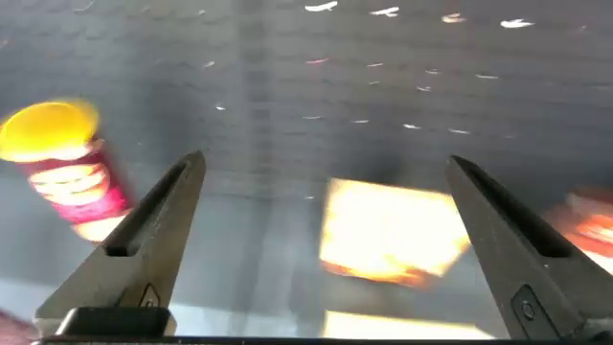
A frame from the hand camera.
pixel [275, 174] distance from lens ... 45.6 cm
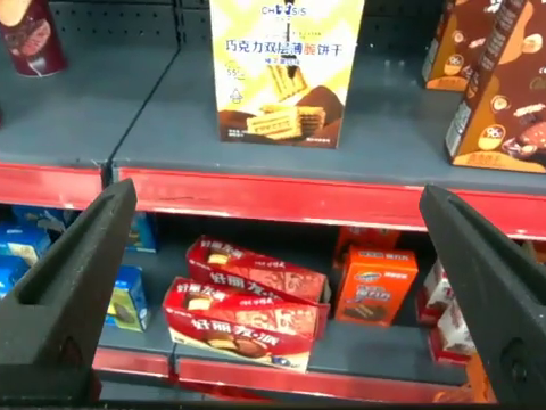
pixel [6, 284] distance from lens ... 60.4 cm
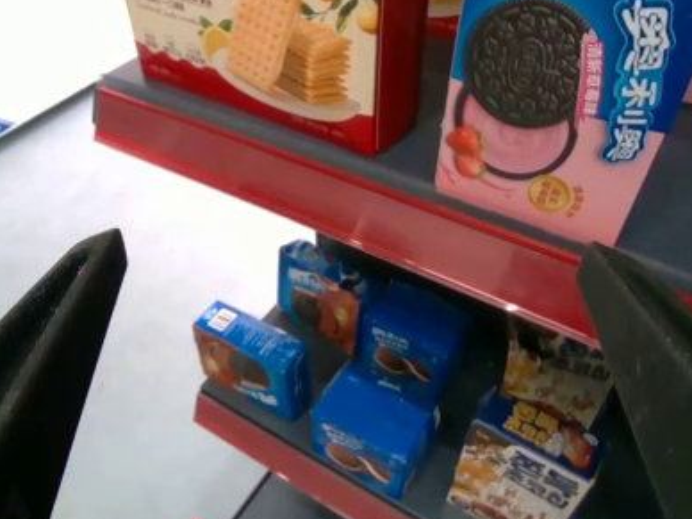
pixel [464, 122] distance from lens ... 28.1 cm
